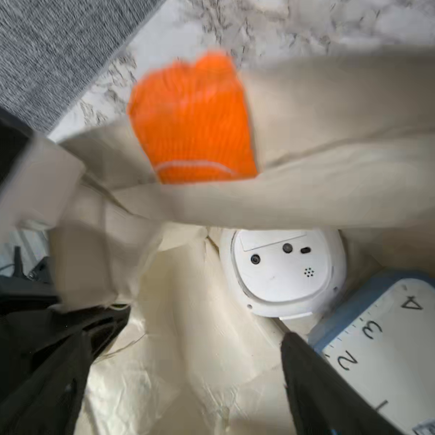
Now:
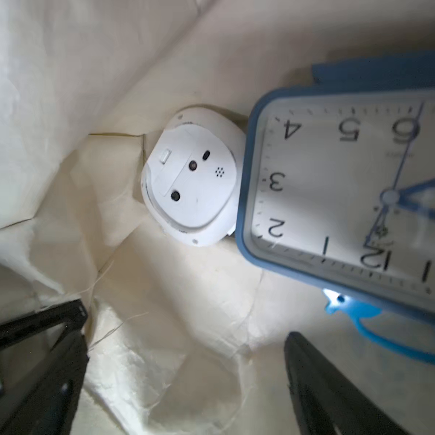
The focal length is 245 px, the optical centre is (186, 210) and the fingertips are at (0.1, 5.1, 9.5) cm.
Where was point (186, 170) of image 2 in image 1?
[278, 246]
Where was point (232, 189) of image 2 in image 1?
[311, 293]
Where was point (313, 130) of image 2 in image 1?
[428, 320]
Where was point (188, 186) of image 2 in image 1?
[272, 261]
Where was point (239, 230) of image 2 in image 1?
[313, 339]
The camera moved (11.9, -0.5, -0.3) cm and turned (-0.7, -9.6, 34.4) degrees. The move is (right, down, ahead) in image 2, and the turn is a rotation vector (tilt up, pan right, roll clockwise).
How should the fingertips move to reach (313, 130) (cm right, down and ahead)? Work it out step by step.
Same point in image 1: (428, 320)
Lens distortion: small
Corrected for the turn = (428, 320) rotated by (0.7, 9.6, -34.4) degrees = (551, 136)
Shift in x = 551 - 313 = 238 px
Pixels from centre = 551 - 186 = 365 px
Depth = (focal length * move right - pixels from centre * move ahead) / shift = (245 * 11.9 - 365 * (-0.3)) / 238 = (2915.5 - (-109.5)) / 238 = 3025 / 238 = 12.7 cm
Right of the camera: about 6.6 cm
Down from the camera: about -3.9 cm
From the fingertips = (right, down, depth) - fingertips = (6.6, -3.9, 12.7) - (0.1, 5.1, 9.5) = (6.5, -9.0, 3.2) cm
Is that point where the fingertips would close? no
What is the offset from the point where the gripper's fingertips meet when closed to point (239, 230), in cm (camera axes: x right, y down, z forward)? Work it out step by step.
Same point in image 1: (313, 339)
Lens distortion: small
Corrected for the turn = (313, 339) rotated by (0.7, 9.6, -34.4) degrees = (427, 233)
Shift in x = 427 - 239 = 188 px
Pixels from centre = 427 - 186 = 241 px
Depth = (focal length * move right - pixels from centre * move ahead) / shift = (245 * 11.9 - 241 * (-0.3)) / 188 = (2915.5 - (-72.3)) / 188 = 2987.8 / 188 = 15.9 cm
Right of the camera = (x - centre x) * depth / focal length = (239 - 186) * 15.9 / 245 = 3.4 cm
Down from the camera = (y - centre y) * depth / focal length = (230 - 210) * 15.9 / 245 = 1.3 cm
From the fingertips = (right, down, depth) - fingertips = (3.4, 1.3, 15.9) - (0.1, 5.1, 9.5) = (3.3, -3.8, 6.4) cm
Is that point where the fingertips would close? no
